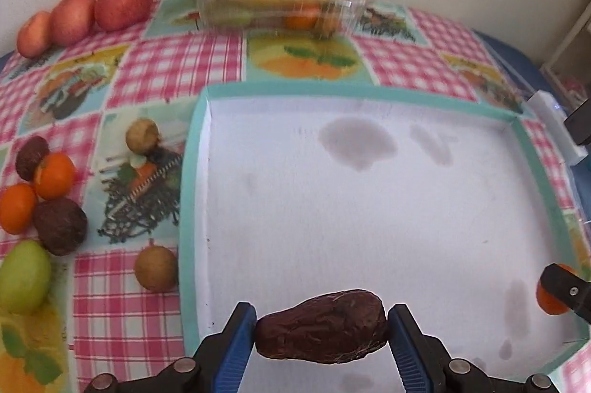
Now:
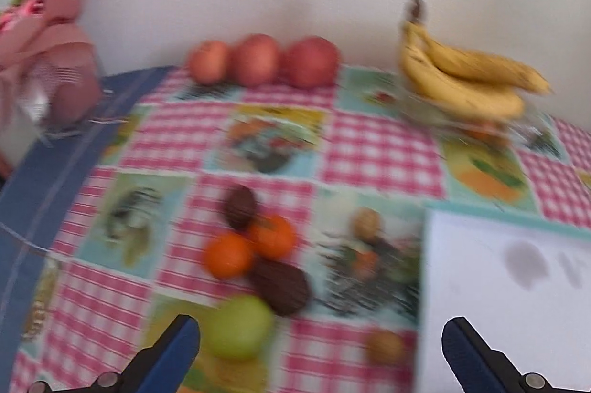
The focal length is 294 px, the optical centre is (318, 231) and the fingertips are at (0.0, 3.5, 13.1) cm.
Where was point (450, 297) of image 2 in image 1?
[244, 193]
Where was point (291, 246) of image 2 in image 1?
[75, 181]
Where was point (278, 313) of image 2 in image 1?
[52, 253]
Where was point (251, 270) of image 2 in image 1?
[35, 215]
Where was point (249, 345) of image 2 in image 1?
[25, 294]
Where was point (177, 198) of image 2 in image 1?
out of view
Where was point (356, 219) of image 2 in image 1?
[128, 132]
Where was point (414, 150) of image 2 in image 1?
[213, 53]
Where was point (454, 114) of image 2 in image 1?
[257, 4]
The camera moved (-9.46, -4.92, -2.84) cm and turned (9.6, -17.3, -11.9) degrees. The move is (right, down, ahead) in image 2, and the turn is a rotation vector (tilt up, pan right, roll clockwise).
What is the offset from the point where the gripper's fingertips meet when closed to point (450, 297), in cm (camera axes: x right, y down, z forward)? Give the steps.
Same point in image 1: (244, 193)
Lens distortion: too large to triangulate
Estimated depth ~ 21.4 cm
Right of the camera ~ 10.6 cm
Down from the camera ~ 5.3 cm
Offset = (right, down, depth) - fingertips = (10.6, 5.3, 21.4) - (0.0, 3.5, 13.1) = (10.6, 1.8, 8.3) cm
Would closing now pinch that exact spot? no
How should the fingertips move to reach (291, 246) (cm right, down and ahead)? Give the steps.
Same point in image 1: (75, 181)
Lens distortion: too large to triangulate
Estimated depth ~ 22.3 cm
Right of the camera = (x - centre x) * depth / focal length = (291 - 318) * 22.3 / 294 = -2.0 cm
Down from the camera = (y - centre y) * depth / focal length = (246 - 231) * 22.3 / 294 = 1.1 cm
Offset = (right, down, depth) - fingertips = (-2.0, 1.1, 22.3) - (0.0, 3.5, 13.1) = (-2.0, -2.4, 9.2) cm
Would closing now pinch that exact spot? no
